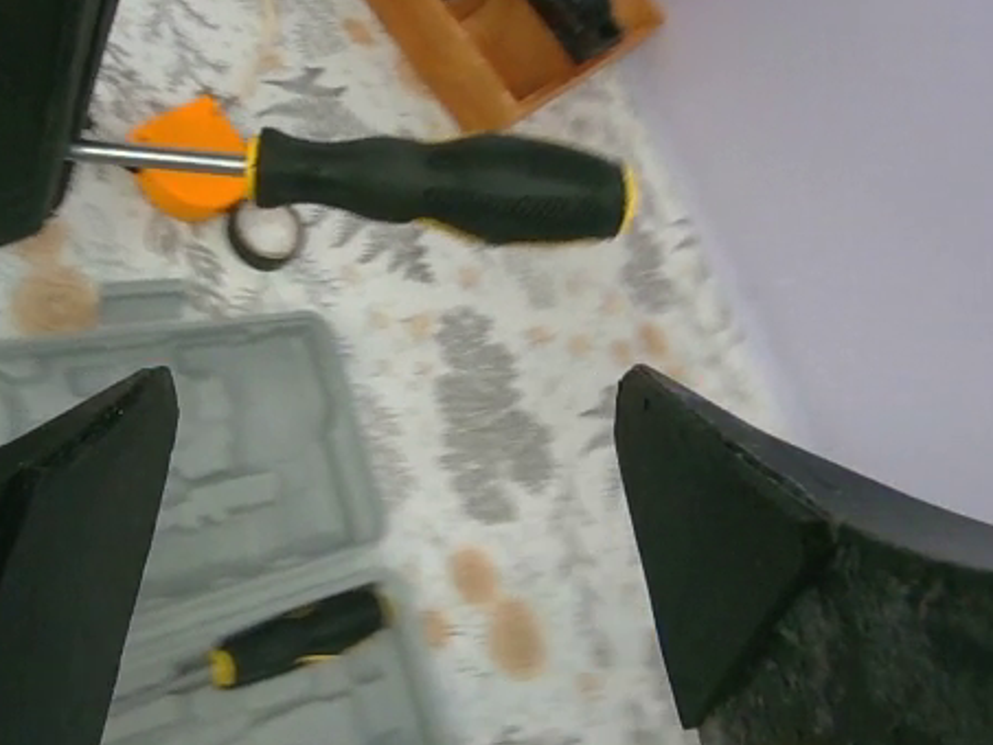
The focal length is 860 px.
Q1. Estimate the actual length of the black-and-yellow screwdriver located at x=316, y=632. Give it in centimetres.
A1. 10.5 cm

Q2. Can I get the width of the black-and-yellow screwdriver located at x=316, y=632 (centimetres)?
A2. 2.2 cm

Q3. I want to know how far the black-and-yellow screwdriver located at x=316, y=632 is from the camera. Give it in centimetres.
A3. 36.5 cm

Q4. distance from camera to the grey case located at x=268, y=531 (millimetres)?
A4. 390 mm

